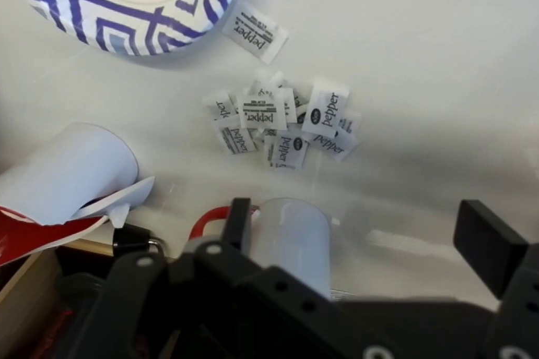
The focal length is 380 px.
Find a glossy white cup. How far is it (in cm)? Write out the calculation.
Location: (63, 166)
Edge pixels: (21, 164), (73, 240)
Span in the image = √((73 - 21)² + (240 - 164)²) = 92 px
Real span ≈ 6.7 cm
Depth = focal length · real span / span in the image = 380 · 6.7 / 92 = 27.7 cm
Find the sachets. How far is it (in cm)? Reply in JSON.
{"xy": [264, 112], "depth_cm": 28.1}
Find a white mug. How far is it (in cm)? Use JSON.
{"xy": [293, 238], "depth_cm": 29.3}
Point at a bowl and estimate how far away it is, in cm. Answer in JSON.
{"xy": [126, 22], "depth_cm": 23.8}
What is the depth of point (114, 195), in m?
0.284
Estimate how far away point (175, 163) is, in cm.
33.3
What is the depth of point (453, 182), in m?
0.299
